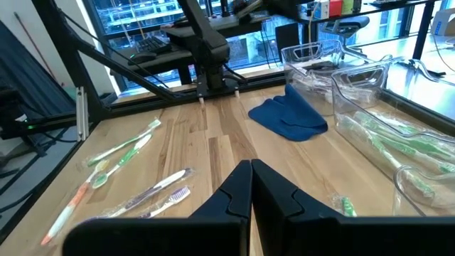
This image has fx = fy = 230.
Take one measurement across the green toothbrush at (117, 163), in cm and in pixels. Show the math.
Actual size ≈ 16.9 cm
Endpoints: (92, 187), (150, 134)
Size in the image = √((150 − 92)² + (187 − 134)²) = 79 px
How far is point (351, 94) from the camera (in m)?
0.495
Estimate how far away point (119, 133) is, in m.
0.587
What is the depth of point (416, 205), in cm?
27.9
